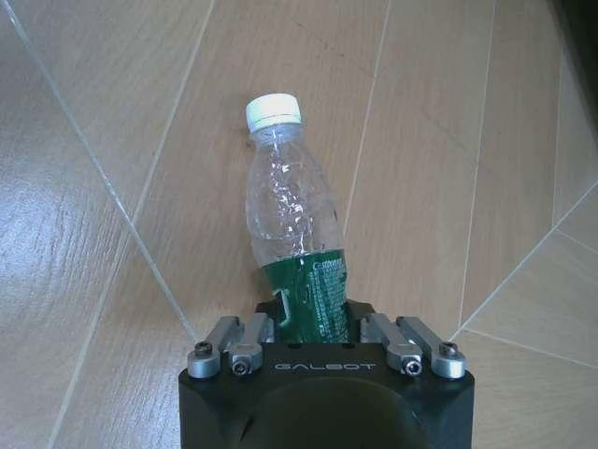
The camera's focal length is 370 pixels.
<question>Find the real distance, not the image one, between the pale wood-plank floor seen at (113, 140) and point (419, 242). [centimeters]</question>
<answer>24.3 cm.</answer>
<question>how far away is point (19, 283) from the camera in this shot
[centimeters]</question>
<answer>18.4 cm.</answer>
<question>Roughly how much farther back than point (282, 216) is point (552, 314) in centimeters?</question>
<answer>18.9 cm.</answer>
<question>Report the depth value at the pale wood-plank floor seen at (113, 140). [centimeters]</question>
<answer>21.1 cm.</answer>
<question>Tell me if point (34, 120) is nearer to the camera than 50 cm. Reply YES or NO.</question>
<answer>YES.</answer>
